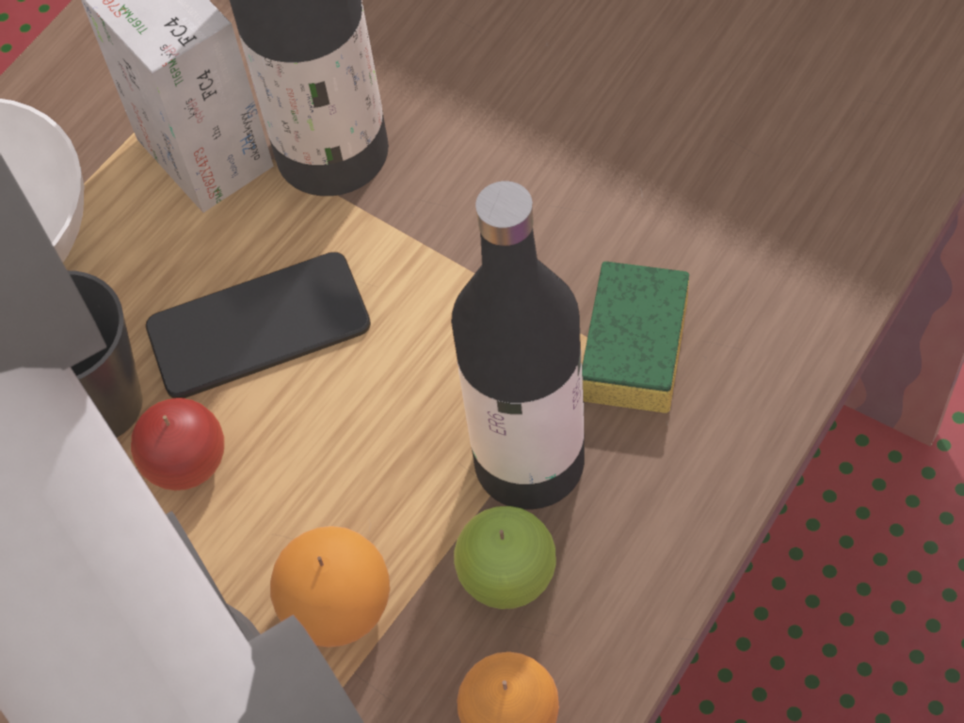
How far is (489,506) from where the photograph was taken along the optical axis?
1.136m

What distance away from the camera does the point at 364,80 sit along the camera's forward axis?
1195mm

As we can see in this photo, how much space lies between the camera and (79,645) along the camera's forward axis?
19.10 inches

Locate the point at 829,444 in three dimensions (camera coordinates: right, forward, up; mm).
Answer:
(403, 1948, -97)

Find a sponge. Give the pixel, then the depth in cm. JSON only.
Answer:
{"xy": [634, 336], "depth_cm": 115.2}

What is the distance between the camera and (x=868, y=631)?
1832 millimetres

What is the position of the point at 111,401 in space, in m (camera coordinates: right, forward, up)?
(-0.250, 1.135, -0.027)

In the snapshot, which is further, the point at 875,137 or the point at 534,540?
the point at 875,137

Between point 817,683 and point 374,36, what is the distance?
882 mm

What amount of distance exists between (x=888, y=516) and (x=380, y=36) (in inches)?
34.81

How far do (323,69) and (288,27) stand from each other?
5.0 cm

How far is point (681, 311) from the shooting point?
3.804 feet

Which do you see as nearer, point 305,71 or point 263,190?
point 305,71

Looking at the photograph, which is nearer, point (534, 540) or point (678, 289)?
point (534, 540)

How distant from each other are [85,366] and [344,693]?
74.2 centimetres

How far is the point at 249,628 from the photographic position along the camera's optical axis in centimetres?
106.6

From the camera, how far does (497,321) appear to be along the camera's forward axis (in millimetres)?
952

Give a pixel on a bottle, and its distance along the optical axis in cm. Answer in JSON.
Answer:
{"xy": [519, 361], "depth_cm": 96.7}

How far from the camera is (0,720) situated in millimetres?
1084
